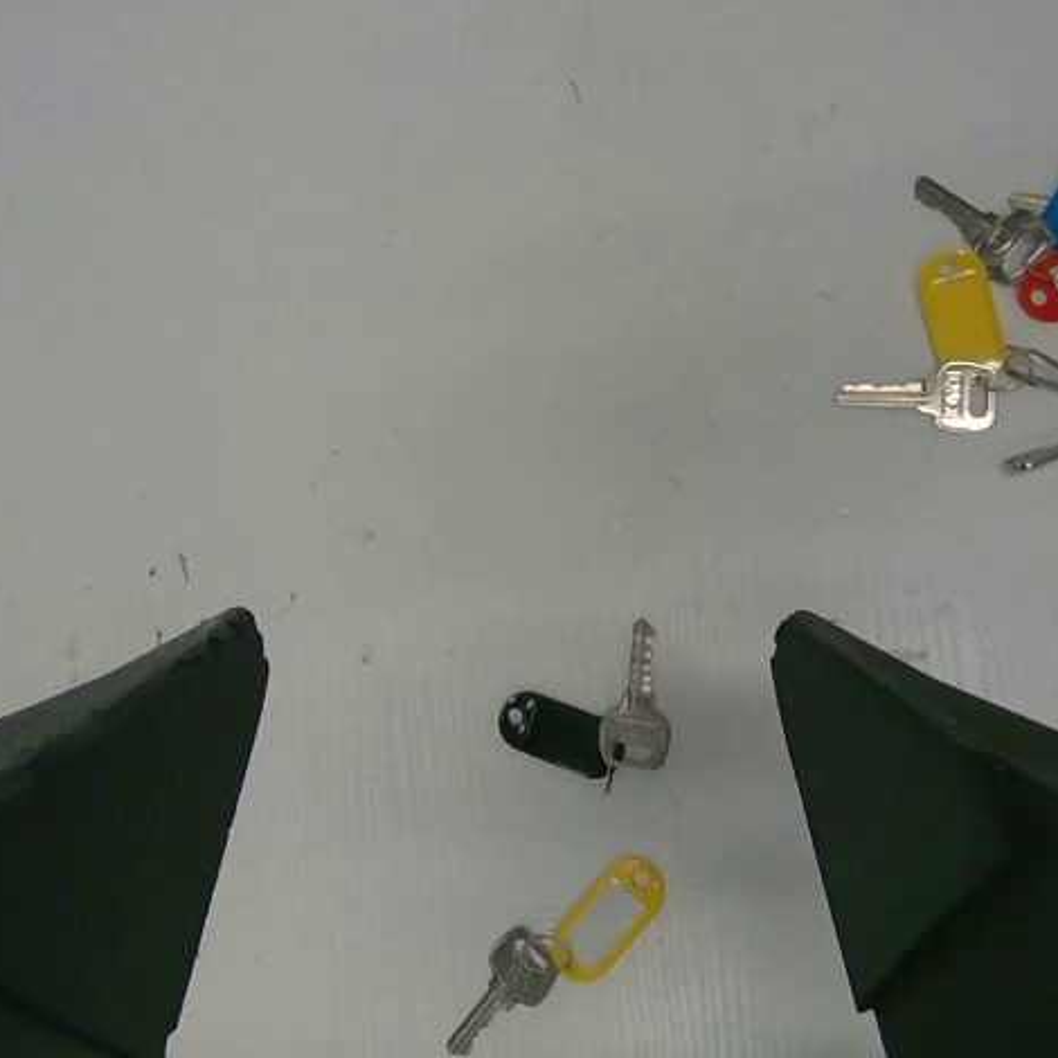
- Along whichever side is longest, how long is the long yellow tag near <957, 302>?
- 4.2 centimeters
